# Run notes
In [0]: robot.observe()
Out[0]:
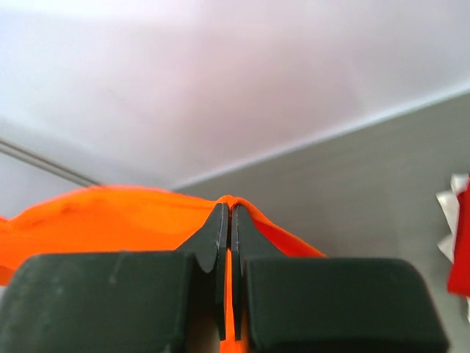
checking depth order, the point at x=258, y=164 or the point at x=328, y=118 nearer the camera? The point at x=328, y=118.
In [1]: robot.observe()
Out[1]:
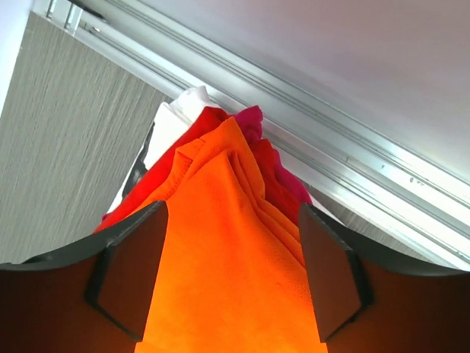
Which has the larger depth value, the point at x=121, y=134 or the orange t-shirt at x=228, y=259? The point at x=121, y=134.
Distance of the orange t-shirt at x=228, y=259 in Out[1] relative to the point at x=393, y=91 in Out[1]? Approximately 20.4 cm.
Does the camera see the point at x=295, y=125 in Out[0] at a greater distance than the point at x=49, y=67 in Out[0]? Yep.
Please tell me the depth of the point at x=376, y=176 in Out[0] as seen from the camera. Approximately 60.5 cm.
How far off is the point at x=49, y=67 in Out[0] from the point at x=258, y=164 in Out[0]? Approximately 52.8 cm.
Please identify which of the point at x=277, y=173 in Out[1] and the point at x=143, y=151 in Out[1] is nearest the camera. The point at x=277, y=173 in Out[1].
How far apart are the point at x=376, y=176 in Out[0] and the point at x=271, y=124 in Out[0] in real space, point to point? Approximately 25.8 cm.
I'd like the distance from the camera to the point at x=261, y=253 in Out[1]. Approximately 18.7 cm.
